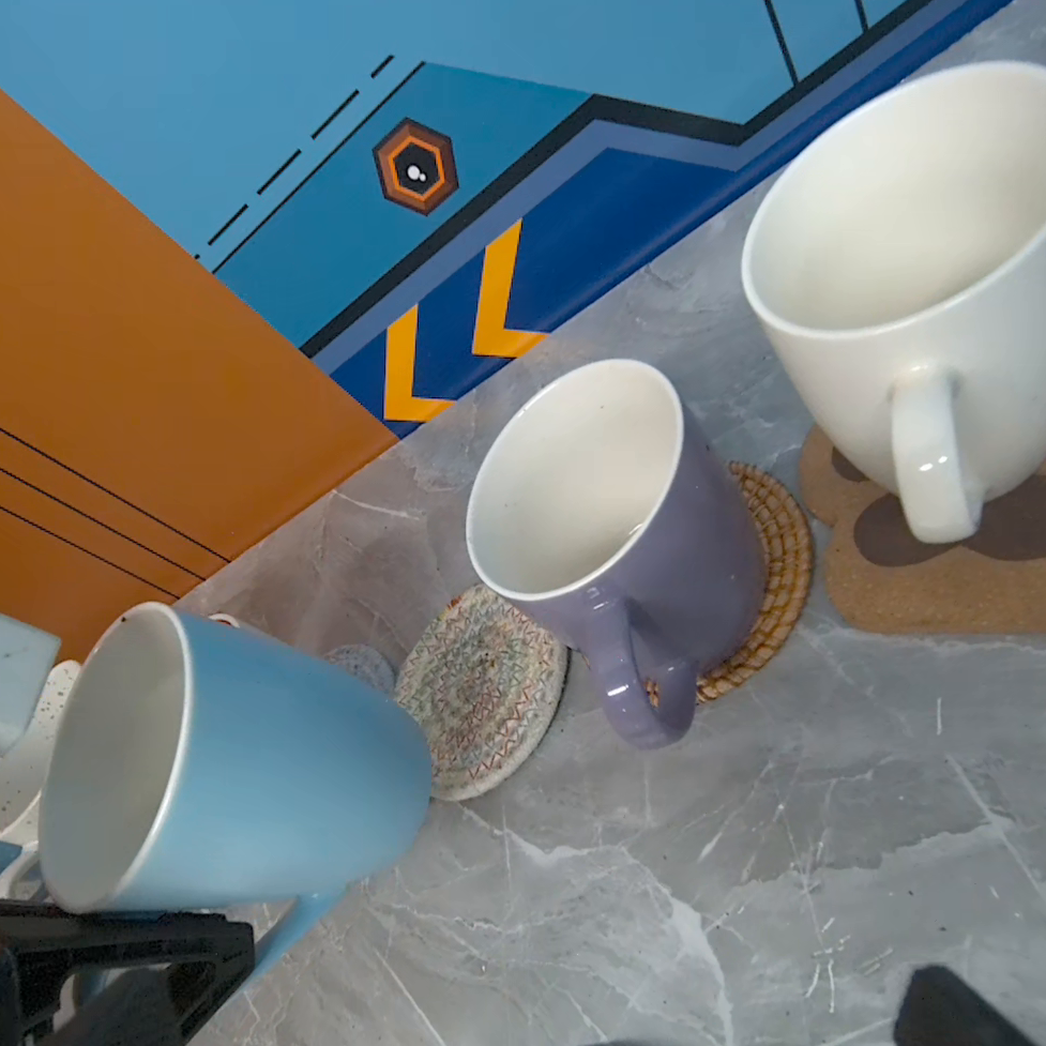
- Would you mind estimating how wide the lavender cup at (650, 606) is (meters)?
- 0.075 m
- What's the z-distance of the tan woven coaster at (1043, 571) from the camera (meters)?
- 0.223 m
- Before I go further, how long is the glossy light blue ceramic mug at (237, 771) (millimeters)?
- 118 mm
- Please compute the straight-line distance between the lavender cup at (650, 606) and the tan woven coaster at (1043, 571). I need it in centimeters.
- 12.2 cm
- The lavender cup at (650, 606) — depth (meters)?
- 0.226 m
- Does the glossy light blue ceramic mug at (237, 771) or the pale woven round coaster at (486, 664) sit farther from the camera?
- the pale woven round coaster
